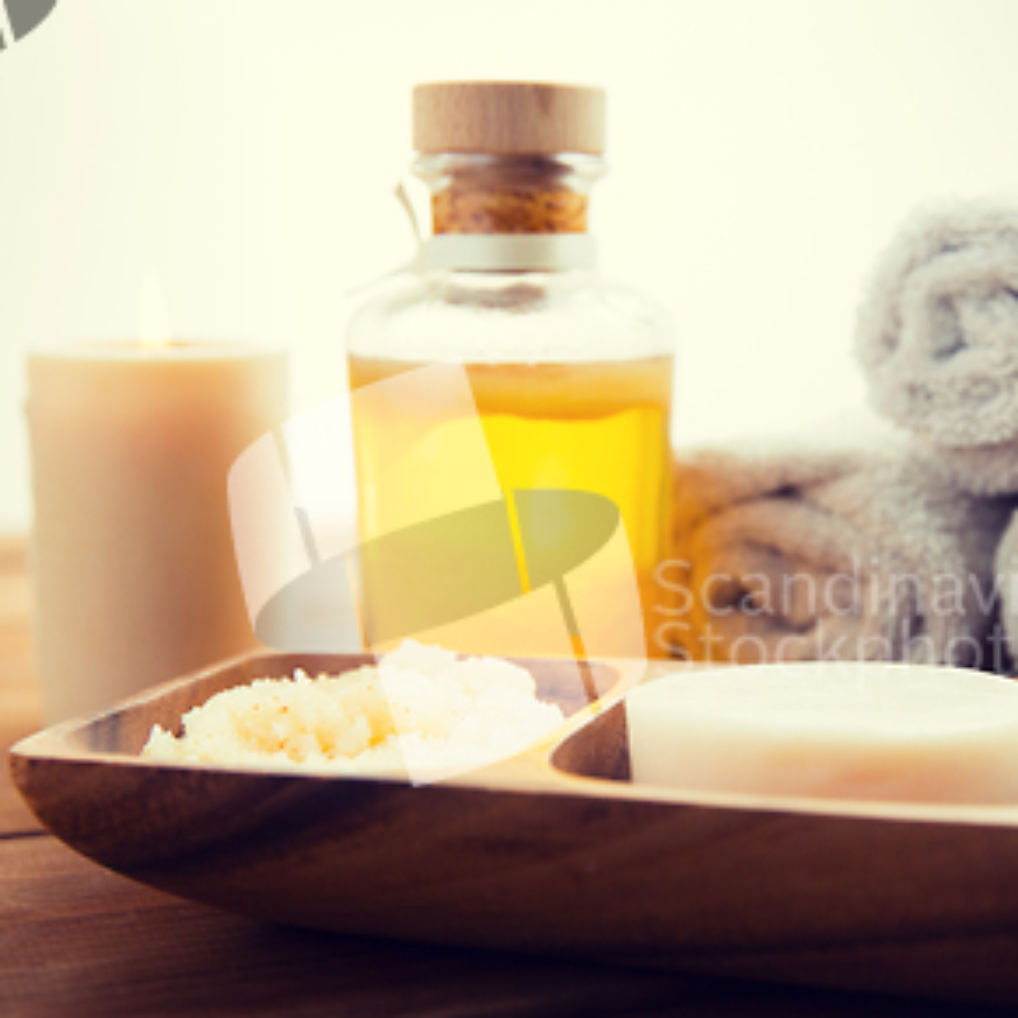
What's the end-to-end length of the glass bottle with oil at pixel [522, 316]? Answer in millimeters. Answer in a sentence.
Along its longest axis, the glass bottle with oil at pixel [522, 316] measures 177 millimeters.
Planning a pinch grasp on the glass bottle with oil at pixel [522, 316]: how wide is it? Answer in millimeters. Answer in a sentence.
Edge to edge, the glass bottle with oil at pixel [522, 316] spans 89 millimeters.
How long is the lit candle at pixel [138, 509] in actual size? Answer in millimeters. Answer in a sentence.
Based on the photo, the length of the lit candle at pixel [138, 509] is estimated at 125 millimeters.
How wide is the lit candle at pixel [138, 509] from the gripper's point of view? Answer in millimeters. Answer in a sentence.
For the lit candle at pixel [138, 509], the width is 59 millimeters.
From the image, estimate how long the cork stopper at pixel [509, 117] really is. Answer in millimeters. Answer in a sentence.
Taking its longest dimension, the cork stopper at pixel [509, 117] measures about 55 millimeters.
